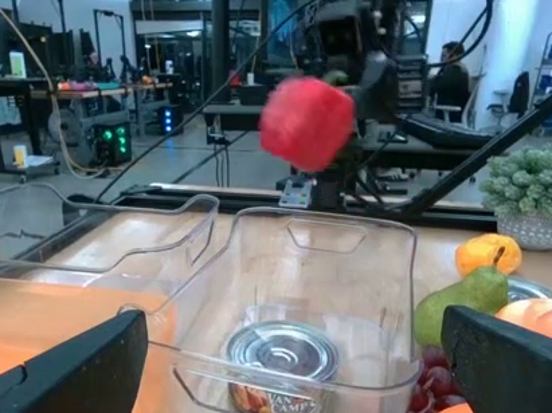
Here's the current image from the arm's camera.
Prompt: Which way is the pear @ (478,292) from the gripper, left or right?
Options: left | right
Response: right

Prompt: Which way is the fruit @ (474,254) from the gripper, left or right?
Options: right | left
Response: right

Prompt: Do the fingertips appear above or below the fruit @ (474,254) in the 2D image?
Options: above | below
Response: below

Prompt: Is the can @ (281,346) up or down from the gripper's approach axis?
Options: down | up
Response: down

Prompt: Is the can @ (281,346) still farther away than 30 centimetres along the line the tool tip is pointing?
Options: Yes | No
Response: No

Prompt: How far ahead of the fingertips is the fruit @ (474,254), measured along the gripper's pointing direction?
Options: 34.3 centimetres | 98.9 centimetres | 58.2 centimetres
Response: 34.3 centimetres

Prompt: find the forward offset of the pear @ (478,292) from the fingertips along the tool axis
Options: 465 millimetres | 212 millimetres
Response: 212 millimetres

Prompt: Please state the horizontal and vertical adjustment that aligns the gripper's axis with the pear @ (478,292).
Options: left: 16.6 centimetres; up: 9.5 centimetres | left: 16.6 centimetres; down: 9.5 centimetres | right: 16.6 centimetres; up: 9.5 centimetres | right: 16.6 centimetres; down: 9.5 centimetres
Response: right: 16.6 centimetres; down: 9.5 centimetres

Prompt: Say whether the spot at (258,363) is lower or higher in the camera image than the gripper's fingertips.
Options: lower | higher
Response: lower

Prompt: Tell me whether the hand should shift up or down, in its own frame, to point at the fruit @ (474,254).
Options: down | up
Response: down

